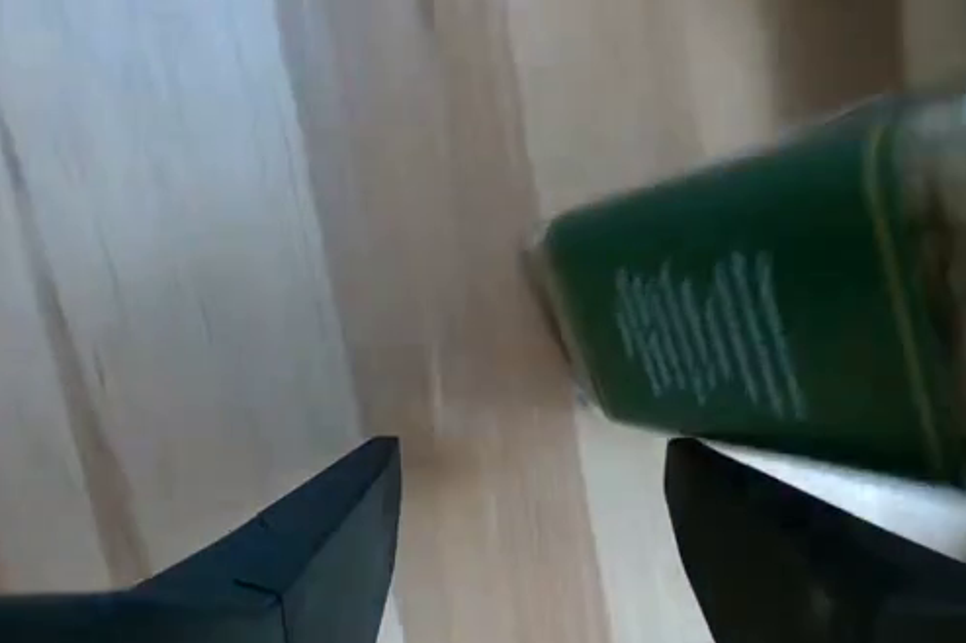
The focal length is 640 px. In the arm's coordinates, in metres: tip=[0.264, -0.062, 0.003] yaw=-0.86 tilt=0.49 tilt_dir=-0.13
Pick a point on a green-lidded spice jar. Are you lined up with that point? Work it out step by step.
Green-lidded spice jar: pixel (820, 300)
Spot straight below the gripper: (492, 443)
Error right in the image ≈ 0.012 m
Error up in the image ≈ 0.026 m
Image right, in the arm's axes = (cos(yaw), sin(yaw)) = (cos(-0.86), sin(-0.86)) = (0.652, -0.758)
Image up, in the arm's axes = (-sin(yaw), cos(yaw)) = (0.758, 0.652)
Move = error right × image right + error up × image up = 0.012 × (0.652, -0.758) + 0.026 × (0.758, 0.652) = (0.028, 0.008) m
New position = tip + move = (0.264, -0.062) + (0.028, 0.008) = (0.292, -0.054) m
Length of the move = √(0.028² + 0.008²) = 0.029 m
Lined up (within 0.02 m)? 0.029 ≥ 0.02, so no
